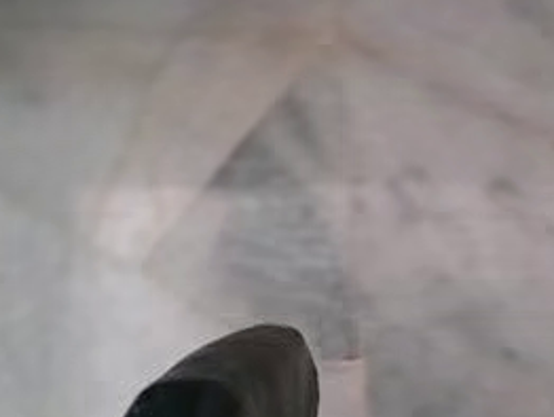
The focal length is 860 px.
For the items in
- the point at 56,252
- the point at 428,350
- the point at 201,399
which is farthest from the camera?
the point at 56,252

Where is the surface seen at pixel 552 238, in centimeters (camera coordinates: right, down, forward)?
(20.7, 2.1, 61.2)

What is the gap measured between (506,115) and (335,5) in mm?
167

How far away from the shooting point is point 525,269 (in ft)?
2.012

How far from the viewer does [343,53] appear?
68.5 cm

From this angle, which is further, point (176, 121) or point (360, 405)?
point (176, 121)

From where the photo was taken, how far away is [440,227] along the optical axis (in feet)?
2.086

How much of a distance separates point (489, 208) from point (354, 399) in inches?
7.04

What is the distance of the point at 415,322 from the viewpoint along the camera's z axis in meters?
0.628

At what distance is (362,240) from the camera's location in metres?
0.650

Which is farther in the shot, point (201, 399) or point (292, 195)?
point (292, 195)

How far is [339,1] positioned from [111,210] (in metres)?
0.251

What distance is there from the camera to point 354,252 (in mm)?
650

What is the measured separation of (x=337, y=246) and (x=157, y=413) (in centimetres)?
58.7

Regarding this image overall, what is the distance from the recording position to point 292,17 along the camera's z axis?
711 millimetres

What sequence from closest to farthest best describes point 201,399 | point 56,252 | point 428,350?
point 201,399
point 428,350
point 56,252

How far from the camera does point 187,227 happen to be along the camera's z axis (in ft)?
2.275

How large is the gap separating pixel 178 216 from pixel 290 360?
2.012 ft

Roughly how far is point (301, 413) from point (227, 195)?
1.966 ft

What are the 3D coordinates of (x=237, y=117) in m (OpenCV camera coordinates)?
(-0.029, -0.071, 0.704)

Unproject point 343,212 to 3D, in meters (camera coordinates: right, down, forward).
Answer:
(0.053, 0.004, 0.658)

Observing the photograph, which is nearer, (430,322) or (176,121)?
(430,322)

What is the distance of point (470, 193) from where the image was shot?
24.98 inches
